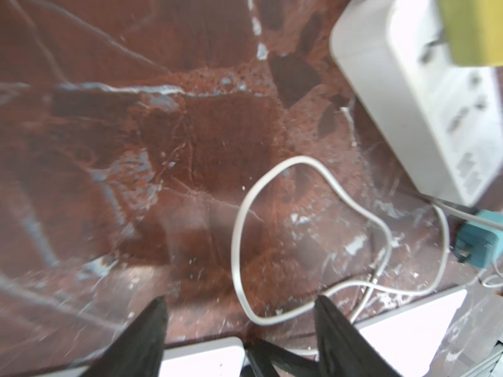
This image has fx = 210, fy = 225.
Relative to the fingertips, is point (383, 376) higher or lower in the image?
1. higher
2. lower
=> 2
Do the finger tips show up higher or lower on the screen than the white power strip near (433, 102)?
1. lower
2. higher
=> 1
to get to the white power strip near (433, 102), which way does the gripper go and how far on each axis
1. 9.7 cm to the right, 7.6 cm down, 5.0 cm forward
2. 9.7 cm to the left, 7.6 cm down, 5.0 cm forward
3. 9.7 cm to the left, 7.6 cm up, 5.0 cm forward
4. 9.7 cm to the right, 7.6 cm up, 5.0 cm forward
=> 4
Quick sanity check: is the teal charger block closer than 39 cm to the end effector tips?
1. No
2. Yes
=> 2
